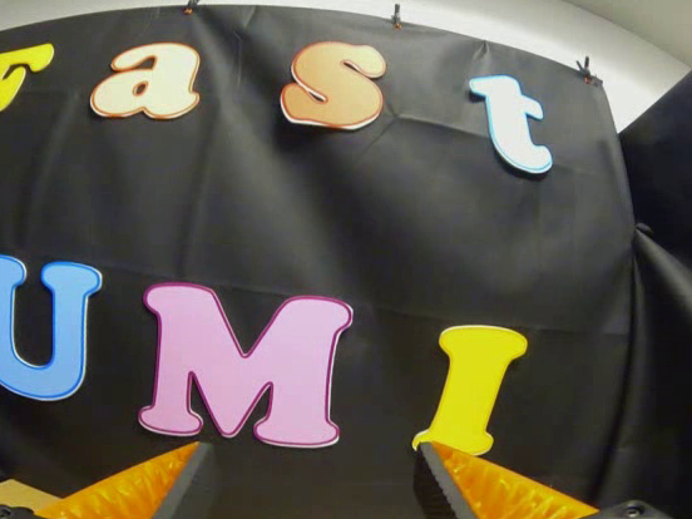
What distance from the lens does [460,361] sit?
0.67 meters

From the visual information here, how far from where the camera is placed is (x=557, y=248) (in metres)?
0.74

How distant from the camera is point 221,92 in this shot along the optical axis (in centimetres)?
69.8

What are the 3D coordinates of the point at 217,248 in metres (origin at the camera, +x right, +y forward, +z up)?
(-0.210, 0.637, 0.020)

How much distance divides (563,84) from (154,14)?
3.416ft

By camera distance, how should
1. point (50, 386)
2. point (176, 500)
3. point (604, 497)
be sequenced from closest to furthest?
point (176, 500)
point (50, 386)
point (604, 497)

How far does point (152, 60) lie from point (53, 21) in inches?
12.77

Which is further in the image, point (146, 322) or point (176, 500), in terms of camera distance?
point (146, 322)

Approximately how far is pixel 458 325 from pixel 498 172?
0.35 m

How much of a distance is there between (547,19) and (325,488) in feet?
6.02

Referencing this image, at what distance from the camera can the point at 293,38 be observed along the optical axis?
759 millimetres

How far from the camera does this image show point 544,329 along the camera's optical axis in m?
0.71

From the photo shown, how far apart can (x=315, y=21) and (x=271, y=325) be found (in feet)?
2.52

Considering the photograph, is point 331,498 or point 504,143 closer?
point 331,498

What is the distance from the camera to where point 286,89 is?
0.71 meters

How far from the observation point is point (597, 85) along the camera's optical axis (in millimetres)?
898

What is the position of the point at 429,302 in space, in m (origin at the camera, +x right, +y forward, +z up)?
(0.144, 0.676, -0.083)

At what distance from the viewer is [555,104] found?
83.7 cm

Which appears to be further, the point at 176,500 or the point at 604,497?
the point at 604,497

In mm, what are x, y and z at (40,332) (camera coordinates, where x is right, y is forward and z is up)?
(-554, 569, -152)

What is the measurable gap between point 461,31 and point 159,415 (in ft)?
4.47

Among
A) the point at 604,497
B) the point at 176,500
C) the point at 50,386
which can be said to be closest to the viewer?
the point at 176,500

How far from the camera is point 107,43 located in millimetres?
649
